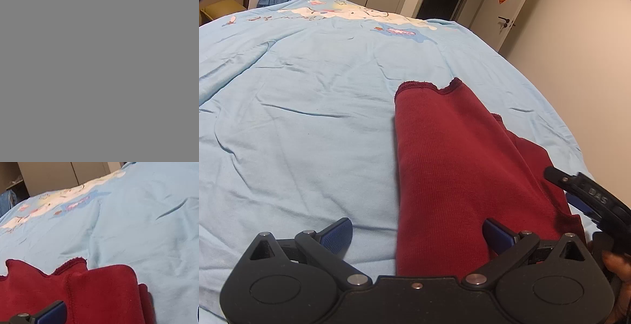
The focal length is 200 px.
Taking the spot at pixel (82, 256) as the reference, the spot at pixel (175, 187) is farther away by 0.139 meters.
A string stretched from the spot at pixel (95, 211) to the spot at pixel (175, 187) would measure 0.246 meters.
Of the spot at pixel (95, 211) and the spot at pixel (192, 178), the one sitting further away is the spot at pixel (95, 211).
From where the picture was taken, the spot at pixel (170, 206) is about 0.426 meters away.
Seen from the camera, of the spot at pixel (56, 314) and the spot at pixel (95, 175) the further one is the spot at pixel (95, 175).
